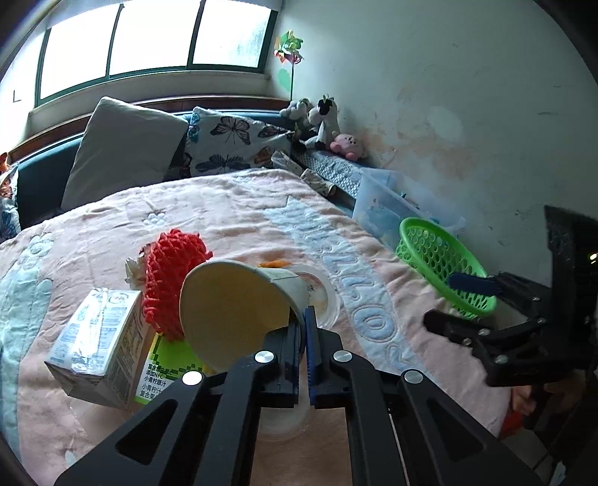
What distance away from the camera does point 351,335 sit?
233mm

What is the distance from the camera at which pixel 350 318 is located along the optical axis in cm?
25.2

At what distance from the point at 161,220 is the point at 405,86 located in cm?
121.4

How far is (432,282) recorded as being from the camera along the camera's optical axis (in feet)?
1.012

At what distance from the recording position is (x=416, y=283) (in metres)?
0.313

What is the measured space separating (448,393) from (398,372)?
0.247ft

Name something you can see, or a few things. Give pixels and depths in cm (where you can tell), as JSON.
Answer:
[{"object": "green juice carton", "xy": [165, 370], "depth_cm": 12.6}, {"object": "white milk carton", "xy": [97, 337]}, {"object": "white paper cup", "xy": [239, 303], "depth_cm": 14.4}, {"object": "red foam net", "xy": [172, 262]}]

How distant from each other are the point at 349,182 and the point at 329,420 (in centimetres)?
105.0

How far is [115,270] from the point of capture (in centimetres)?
22.3

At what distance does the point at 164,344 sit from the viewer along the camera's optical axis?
5.52 inches

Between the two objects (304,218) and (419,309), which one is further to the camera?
(304,218)

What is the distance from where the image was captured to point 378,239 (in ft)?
2.849

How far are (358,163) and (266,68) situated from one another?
134.5 centimetres

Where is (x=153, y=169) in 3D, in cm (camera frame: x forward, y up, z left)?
(81.8, 37.6, 63.7)

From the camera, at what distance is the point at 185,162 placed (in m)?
0.930

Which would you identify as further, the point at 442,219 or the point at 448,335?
the point at 442,219

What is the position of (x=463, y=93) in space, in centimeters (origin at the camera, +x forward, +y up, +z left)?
(63.0, 71.8, -73.4)

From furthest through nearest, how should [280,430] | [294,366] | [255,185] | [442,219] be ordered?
[442,219], [255,185], [280,430], [294,366]
